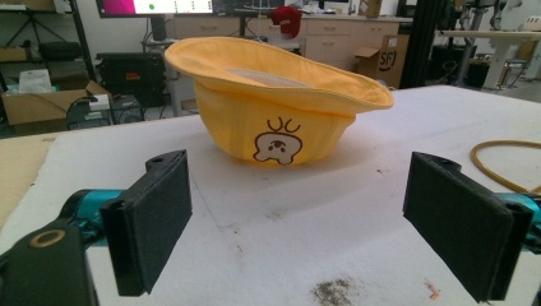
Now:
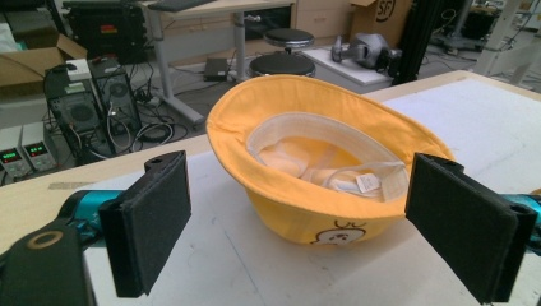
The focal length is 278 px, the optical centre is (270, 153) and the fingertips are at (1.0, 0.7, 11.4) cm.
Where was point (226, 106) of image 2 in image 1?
[189, 46]
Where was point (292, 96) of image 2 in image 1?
[254, 57]
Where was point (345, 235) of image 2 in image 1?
[282, 144]
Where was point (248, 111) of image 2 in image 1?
[210, 58]
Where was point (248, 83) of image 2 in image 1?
[212, 38]
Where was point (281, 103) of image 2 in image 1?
[243, 61]
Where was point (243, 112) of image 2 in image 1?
[205, 57]
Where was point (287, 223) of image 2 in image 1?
[228, 128]
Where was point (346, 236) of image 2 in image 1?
[284, 146]
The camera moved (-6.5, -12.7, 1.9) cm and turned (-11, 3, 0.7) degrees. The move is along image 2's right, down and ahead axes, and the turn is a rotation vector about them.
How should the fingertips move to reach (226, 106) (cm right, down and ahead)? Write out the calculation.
Match in image 1: (189, 46)
Lens distortion: small
With the camera's turn undone = (189, 46) rotated by (11, -3, -0.7) degrees = (162, -23)
Disparity in y = -23 - 106 = -129 px
Pixels from centre = -23 - 153 = -176 px
Depth = (focal length * move down - pixels from centre * move ahead) / disparity = (278 * (-12.7) - (-176) * 1.9) / (-129) = (-3530.6 - (-334.4)) / (-129) = -3196.2 / (-129) = 24.8 cm
Right of the camera = (x - centre x) * depth / focal length = (226 - 270) * 24.8 / 278 = -3.9 cm
Down from the camera = (y - centre y) * depth / focal length = (106 - 153) * 24.8 / 278 = -4.2 cm
Offset = (right, down, depth) - fingertips = (-3.9, -4.2, 24.8) - (1.0, 0.7, 11.4) = (-4.9, -4.9, 13.4) cm
Between the fingers? no
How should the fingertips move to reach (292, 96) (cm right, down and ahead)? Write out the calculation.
Match in image 1: (254, 57)
Lens distortion: small
With the camera's turn undone = (254, 57) rotated by (11, -3, -0.7) degrees = (235, -8)
Disparity in y = -8 - 96 = -104 px
Pixels from centre = -8 - 153 = -161 px
Depth = (focal length * move down - pixels from centre * move ahead) / disparity = (278 * (-12.7) - (-161) * 1.9) / (-104) = (-3530.6 - (-305.9)) / (-104) = -3224.7 / (-104) = 31.0 cm
Right of the camera = (x - centre x) * depth / focal length = (292 - 270) * 31.0 / 278 = 2.5 cm
Down from the camera = (y - centre y) * depth / focal length = (96 - 153) * 31.0 / 278 = -6.4 cm
Offset = (right, down, depth) - fingertips = (2.5, -6.4, 31.0) - (1.0, 0.7, 11.4) = (1.5, -7.1, 19.6) cm
Between the fingers? no
